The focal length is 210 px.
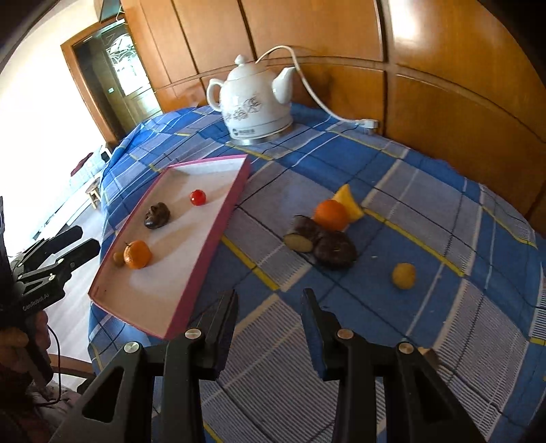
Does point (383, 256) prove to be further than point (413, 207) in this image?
No

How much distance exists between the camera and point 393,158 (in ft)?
1.00

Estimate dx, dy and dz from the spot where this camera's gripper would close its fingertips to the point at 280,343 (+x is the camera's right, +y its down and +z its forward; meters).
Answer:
(0.010, 0.062, 0.051)

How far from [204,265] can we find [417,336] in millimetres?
243

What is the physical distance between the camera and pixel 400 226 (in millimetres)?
228

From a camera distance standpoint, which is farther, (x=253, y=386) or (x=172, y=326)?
(x=172, y=326)

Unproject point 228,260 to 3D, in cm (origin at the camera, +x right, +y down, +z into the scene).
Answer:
(-4.8, 2.7, 24.6)

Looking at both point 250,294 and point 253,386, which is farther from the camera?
point 250,294

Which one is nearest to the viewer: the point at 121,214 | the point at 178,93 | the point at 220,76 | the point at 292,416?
the point at 292,416

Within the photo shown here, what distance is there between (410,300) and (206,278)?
0.23 m

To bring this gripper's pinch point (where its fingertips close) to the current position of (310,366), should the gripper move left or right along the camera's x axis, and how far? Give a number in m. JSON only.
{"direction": "right", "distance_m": 0.036}

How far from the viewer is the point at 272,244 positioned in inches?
9.82

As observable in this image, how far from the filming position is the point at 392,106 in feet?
1.00

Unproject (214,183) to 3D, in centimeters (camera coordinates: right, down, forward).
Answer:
(-9.4, -9.5, 34.5)

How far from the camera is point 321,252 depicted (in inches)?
8.19

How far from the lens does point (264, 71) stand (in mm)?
323

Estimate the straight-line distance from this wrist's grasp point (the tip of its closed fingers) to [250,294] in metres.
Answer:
0.09

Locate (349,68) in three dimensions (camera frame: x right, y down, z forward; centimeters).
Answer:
(16.9, -35.5, 30.7)

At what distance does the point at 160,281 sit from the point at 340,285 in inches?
8.62

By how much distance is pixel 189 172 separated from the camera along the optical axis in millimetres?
384

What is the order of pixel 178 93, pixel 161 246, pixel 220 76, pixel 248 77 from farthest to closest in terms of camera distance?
pixel 178 93 → pixel 220 76 → pixel 248 77 → pixel 161 246

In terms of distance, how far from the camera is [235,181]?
11.59 inches

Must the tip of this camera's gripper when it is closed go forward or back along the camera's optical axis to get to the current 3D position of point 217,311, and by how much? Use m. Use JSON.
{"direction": "back", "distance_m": 0.036}

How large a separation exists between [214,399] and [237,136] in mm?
460

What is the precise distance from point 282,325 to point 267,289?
4.3cm

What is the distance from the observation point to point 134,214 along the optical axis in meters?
0.32

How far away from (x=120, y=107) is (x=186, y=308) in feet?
15.08
